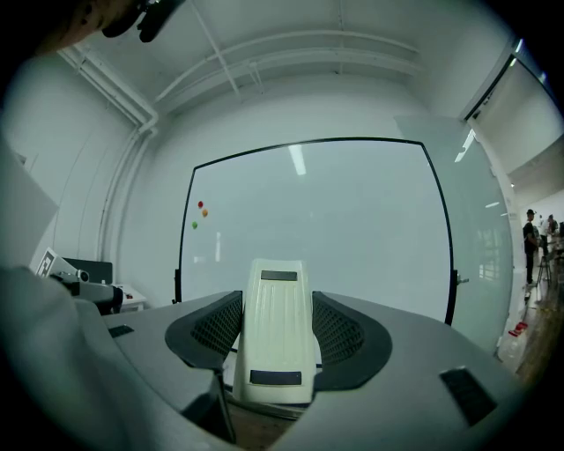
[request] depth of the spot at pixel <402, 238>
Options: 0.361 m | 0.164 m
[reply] 0.361 m
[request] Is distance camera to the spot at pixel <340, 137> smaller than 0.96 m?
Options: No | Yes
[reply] Yes
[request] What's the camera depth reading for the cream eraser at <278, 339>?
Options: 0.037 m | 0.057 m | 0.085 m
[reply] 0.085 m
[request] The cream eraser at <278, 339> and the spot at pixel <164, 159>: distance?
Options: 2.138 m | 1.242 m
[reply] 2.138 m
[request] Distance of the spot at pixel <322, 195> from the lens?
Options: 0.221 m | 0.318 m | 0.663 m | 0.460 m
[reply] 0.460 m
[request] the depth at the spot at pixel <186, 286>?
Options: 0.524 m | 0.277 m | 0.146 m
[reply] 0.524 m
